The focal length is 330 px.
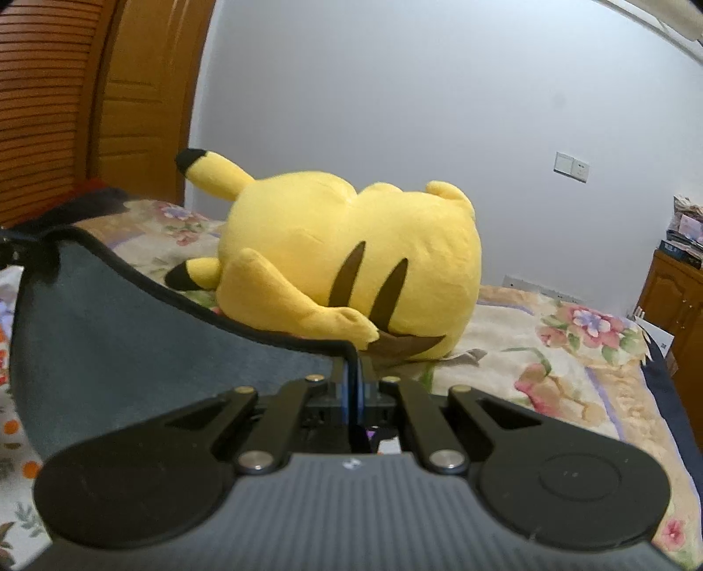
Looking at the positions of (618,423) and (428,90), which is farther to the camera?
(428,90)

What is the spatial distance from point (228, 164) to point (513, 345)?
563 mm

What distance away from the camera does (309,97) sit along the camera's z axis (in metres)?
1.361

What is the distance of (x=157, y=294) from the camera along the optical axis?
176 millimetres

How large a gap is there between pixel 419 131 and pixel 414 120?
5.7cm

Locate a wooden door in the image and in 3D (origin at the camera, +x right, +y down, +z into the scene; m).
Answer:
[131, 109], at (-1.082, -0.876, 1.128)

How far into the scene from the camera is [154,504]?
0.037 m

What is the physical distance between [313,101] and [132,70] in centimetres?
94.5

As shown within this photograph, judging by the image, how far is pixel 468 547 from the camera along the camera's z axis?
33 millimetres

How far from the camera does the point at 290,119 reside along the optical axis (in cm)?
142.7

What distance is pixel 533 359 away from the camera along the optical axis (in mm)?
479

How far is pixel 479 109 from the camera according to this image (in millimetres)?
1174

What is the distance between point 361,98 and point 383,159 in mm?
313

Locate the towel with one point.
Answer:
(131,316)

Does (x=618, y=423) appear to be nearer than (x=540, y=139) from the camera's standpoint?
Yes

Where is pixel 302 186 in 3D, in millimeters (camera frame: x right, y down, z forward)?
(-71, -143, 432)

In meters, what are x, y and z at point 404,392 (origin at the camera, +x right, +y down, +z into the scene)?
(0.015, 0.030, 0.091)

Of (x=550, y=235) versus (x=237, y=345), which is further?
(x=550, y=235)

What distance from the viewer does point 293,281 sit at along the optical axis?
1.328 feet
